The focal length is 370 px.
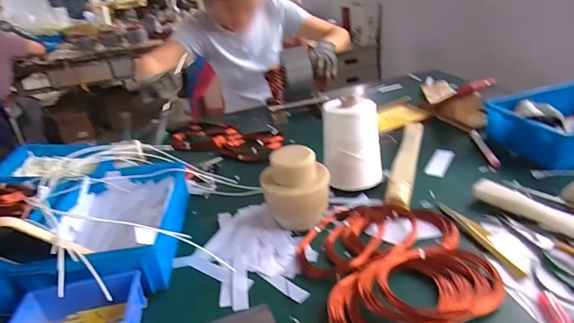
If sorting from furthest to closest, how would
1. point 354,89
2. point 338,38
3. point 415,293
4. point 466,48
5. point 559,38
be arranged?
point 354,89
point 466,48
point 559,38
point 338,38
point 415,293

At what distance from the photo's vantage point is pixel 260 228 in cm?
64.4

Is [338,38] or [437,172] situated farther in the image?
[338,38]

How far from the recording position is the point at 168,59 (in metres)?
1.156

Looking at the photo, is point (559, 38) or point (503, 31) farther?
point (503, 31)

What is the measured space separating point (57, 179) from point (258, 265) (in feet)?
1.410

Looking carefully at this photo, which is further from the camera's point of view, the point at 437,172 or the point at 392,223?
the point at 437,172

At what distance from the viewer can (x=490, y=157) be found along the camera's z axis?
2.513 feet

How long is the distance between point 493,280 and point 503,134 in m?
0.424

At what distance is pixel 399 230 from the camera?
0.600 m

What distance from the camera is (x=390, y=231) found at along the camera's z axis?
0.604m

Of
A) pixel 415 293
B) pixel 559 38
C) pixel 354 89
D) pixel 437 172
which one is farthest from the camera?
pixel 354 89

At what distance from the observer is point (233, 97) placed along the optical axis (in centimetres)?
139.7

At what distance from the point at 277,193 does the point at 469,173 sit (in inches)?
16.06

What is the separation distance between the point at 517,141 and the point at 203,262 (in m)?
0.668

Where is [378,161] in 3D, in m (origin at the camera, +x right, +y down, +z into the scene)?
(0.178, 0.000, 0.714)

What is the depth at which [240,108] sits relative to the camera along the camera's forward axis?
1.416 meters

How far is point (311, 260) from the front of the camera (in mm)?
565

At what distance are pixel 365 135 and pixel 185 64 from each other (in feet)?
1.528

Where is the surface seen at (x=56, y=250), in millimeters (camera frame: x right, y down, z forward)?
(-283, 110, 453)

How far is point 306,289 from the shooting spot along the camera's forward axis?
1.683 ft

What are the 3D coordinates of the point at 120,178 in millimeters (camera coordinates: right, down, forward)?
(-319, 33, 707)

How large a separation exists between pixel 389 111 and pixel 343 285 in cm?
68.9
